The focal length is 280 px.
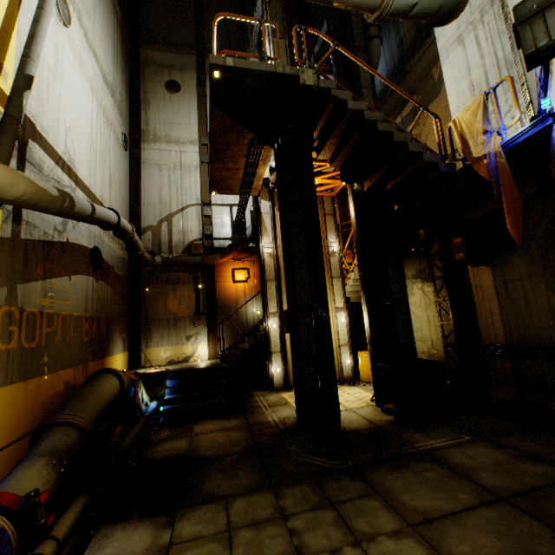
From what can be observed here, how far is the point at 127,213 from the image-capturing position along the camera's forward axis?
1298 centimetres

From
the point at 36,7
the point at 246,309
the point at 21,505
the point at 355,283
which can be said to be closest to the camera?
the point at 21,505

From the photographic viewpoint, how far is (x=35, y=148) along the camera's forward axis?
6.16 metres

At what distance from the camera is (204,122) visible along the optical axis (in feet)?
49.9

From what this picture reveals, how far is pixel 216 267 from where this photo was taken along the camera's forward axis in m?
14.0

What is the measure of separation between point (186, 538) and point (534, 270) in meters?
9.14

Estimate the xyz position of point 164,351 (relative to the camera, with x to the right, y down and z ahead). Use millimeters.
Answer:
(-5225, 3423, 12812)

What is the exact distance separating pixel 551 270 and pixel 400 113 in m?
8.41

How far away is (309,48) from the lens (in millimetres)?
14523

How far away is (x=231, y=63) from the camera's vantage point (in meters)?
5.97

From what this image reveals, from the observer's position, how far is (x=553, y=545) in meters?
3.10

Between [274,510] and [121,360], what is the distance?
31.7 feet

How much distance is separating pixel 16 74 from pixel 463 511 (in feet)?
33.3

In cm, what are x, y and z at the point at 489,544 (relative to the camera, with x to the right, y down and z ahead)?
(243, 306, 318)

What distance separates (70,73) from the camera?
7.96 meters

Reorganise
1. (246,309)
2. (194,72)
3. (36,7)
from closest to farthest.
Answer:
(36,7)
(246,309)
(194,72)

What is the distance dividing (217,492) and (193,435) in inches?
111

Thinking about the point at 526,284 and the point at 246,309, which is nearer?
the point at 526,284

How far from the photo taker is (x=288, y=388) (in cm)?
1128

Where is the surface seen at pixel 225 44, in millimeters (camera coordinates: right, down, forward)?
(-3053, -13779, 16422)

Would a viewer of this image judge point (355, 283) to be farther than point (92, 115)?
Yes

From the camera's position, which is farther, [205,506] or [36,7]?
[36,7]

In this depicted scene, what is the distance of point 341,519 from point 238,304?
10745mm
